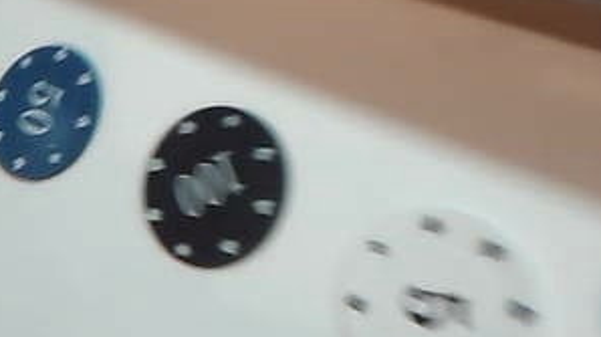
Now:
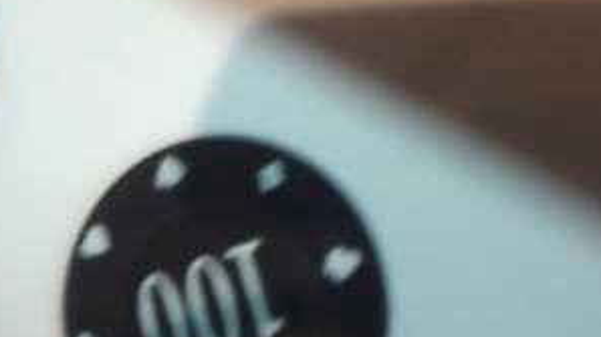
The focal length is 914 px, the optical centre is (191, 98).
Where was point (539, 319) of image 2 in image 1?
[347, 162]
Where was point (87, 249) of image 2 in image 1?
[153, 168]
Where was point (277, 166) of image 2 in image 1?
[235, 116]
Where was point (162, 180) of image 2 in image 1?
[183, 130]
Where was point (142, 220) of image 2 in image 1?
[176, 151]
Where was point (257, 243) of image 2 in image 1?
[229, 152]
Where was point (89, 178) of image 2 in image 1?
[153, 138]
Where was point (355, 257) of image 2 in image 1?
[271, 150]
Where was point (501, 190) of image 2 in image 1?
[330, 110]
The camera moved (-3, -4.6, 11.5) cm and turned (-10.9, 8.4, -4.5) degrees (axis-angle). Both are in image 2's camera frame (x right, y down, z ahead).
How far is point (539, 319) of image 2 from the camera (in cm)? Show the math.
In image 1: (347, 162)
Lens distortion: small
Corrected for the turn = (347, 162) rotated by (10.9, -8.4, 4.5) degrees = (213, -6)
Shift in x = 213 - 539 = -326 px
Pixels from centre = 213 - 191 = 22 px
Depth = (focal length * move right - pixels from centre * move ahead) / shift = (914 * (-3) - 22 * 11.5) / (-326) = (-2742 - 253) / (-326) = -2995 / (-326) = 9.2 cm
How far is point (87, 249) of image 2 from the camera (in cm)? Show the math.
In image 1: (153, 168)
Lens distortion: small
Corrected for the turn = (153, 168) rotated by (10.9, -8.4, 4.5) degrees = (18, -16)
Shift in y = -16 - 249 = -265 px
Pixels from centre = -16 - 98 = -114 px
Depth = (focal length * move down - pixels from centre * move ahead) / shift = (914 * (-4.6) - (-114) * 11.5) / (-265) = (-4204.4 - (-1311)) / (-265) = -2893.4 / (-265) = 10.9 cm
